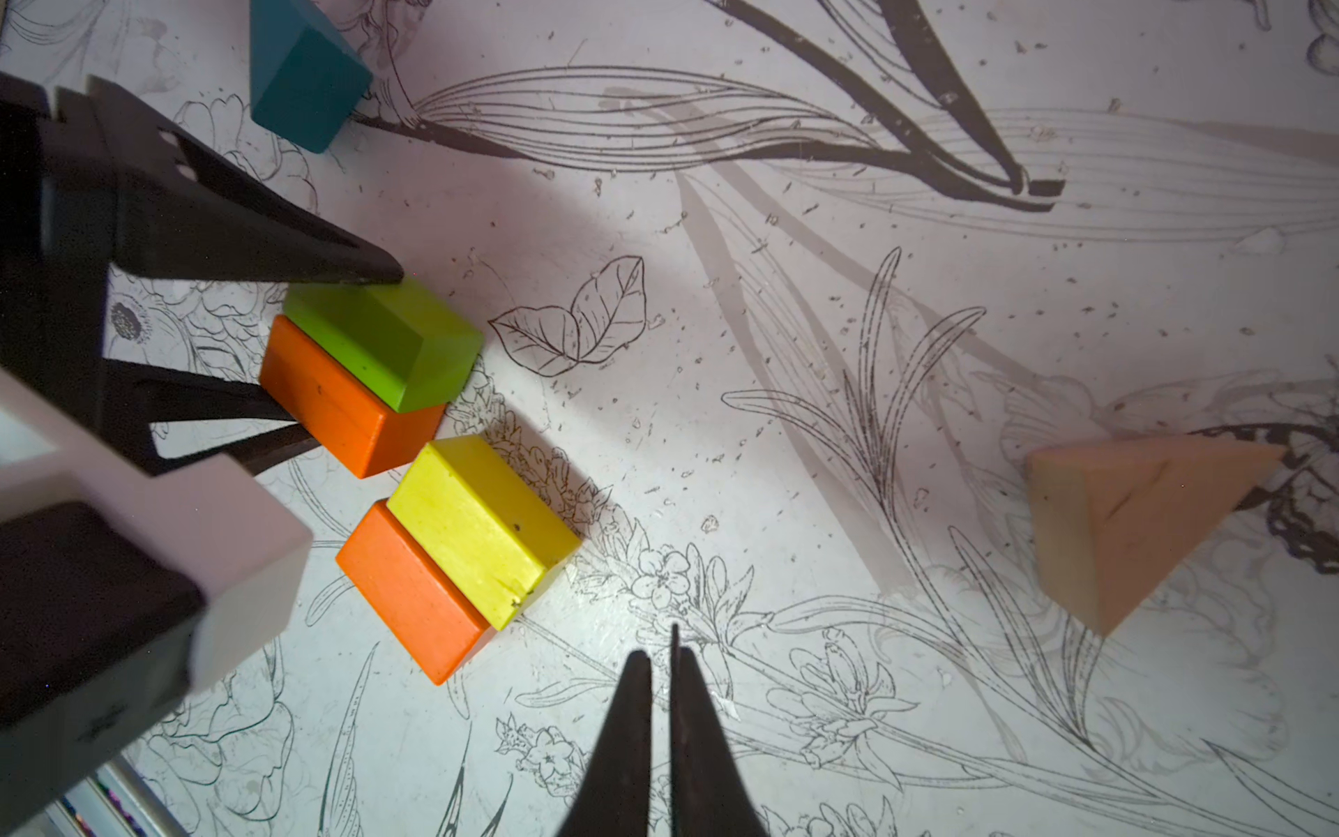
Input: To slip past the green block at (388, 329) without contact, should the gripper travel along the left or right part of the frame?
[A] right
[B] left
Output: A
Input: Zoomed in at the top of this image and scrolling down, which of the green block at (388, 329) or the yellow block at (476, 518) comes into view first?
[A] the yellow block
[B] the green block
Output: B
